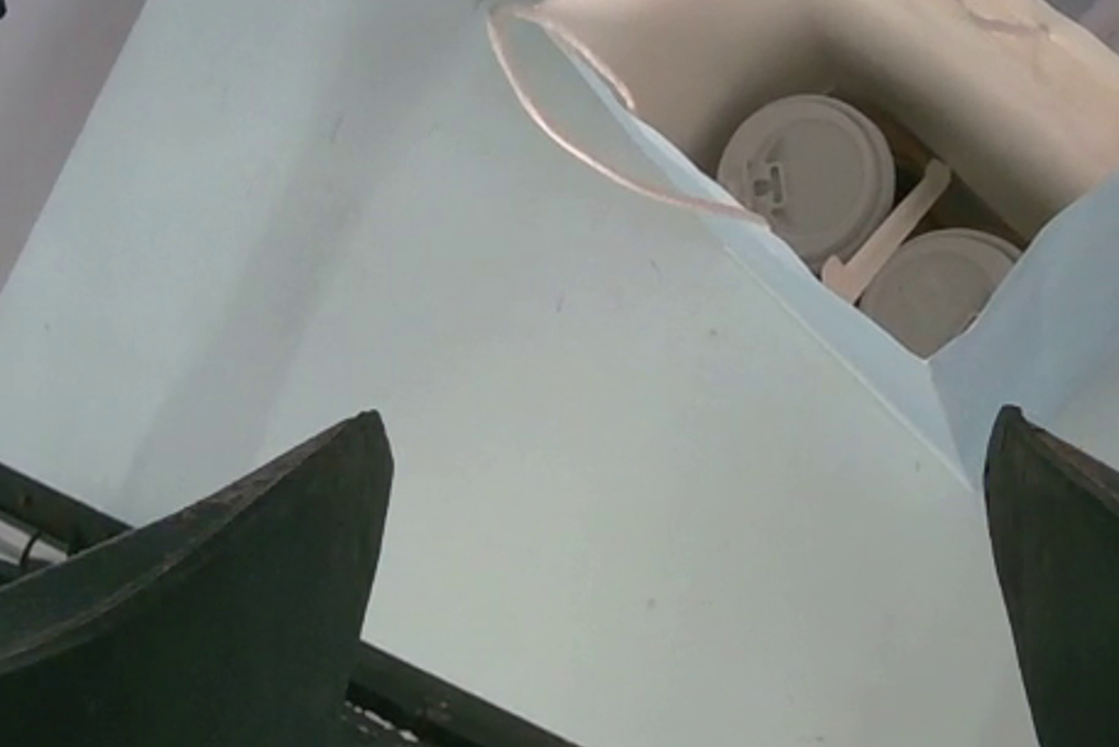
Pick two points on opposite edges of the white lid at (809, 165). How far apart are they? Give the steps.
True size ≈ 8.6 cm
Opposite edges: (754, 114), (875, 226)
Size in the image = √((875 - 754)² + (226 - 114)²) = 165 px
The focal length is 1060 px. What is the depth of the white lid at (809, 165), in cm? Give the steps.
Distance = focal length × true size / size in the image = 1060 × 8.6 / 165 = 55.2 cm
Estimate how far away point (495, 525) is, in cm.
64.6
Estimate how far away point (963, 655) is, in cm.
54.7
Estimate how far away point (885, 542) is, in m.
0.57
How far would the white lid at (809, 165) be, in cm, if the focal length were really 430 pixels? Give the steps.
Distance = focal length × true size / size in the image = 430 × 8.6 / 165 = 22.4 cm
